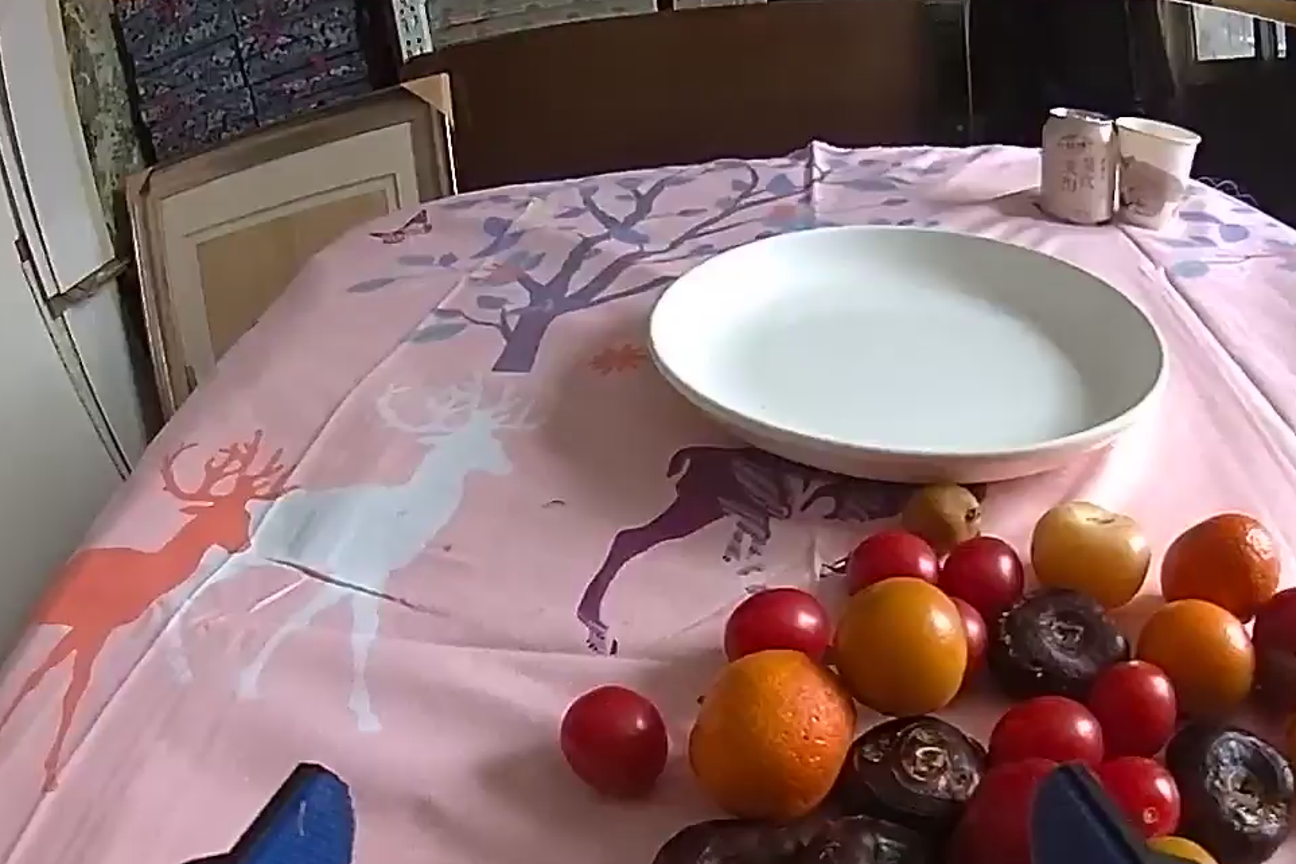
From the camera's angle, does the paper cup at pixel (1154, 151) head right if it's pushed away from the small red tomato at pixel (615, 740)?
yes
From the camera's angle, does the small red tomato at pixel (615, 740) head right if it's pushed at the paper cup?
yes
In a camera coordinate system whose z axis points into the scene, would the paper cup sit at a lower z than the small red tomato at pixel (615, 740)?
no
Would the paper cup need a longer hook than the small red tomato at pixel (615, 740) to pull it in to the camera?
yes
If the photo were flipped upside down, which of the small red tomato at pixel (615, 740) or the paper cup would end up nearer the bottom edge?
the paper cup
